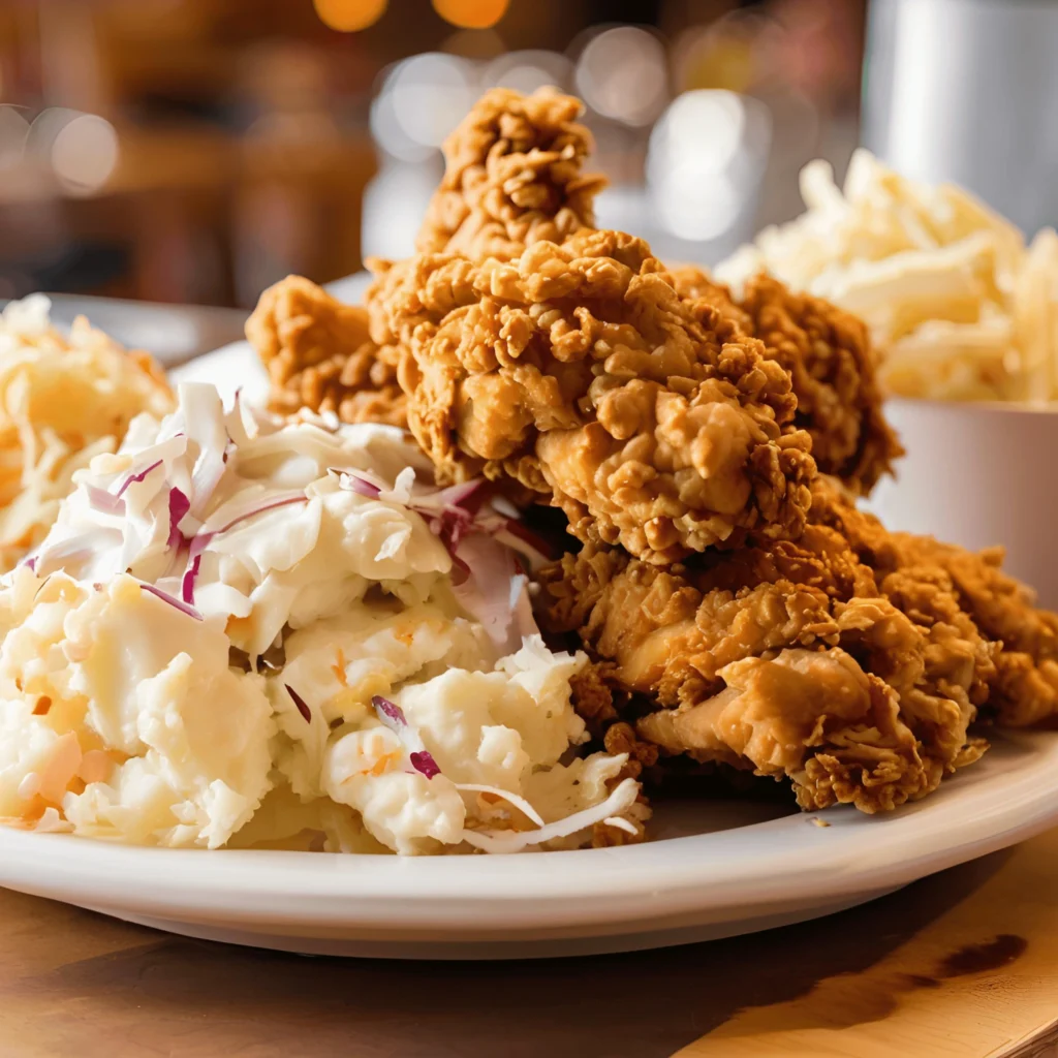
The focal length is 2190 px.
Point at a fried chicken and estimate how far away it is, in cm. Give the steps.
Location: (779, 664)
Endpoints: (543, 588), (982, 744)
Apparent size = √((982 - 543)² + (744 - 588)²) = 466 px
True size ≈ 10.0 cm
Distance = focal length · true size / apparent size = 2190 · 10.0 / 466 = 47.0 cm
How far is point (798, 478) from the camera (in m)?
0.461
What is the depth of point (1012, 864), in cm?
49.9
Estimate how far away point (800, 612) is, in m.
0.467
